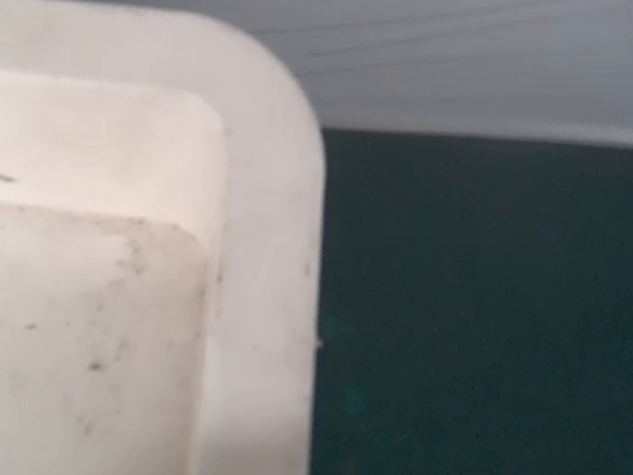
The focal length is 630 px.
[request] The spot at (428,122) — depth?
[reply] 47.3 centimeters
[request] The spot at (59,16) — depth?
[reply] 9.6 centimeters
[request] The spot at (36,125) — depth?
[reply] 9.9 centimeters
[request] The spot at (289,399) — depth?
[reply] 9.2 centimeters
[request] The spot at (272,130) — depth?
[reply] 10.4 centimeters
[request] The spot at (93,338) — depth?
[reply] 10.8 centimeters
